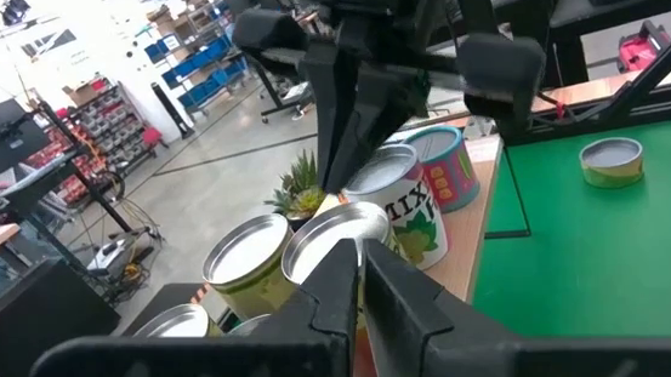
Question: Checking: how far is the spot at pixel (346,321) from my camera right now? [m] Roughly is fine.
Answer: 0.06 meters.

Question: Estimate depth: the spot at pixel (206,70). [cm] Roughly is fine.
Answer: 511 centimeters.

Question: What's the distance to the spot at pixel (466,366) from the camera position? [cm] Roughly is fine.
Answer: 4 centimeters.

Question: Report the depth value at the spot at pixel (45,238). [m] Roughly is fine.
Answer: 2.78 meters.

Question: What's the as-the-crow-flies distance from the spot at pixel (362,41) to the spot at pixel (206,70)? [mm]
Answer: 5384 millimeters.

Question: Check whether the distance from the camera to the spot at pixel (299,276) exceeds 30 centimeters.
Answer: No.

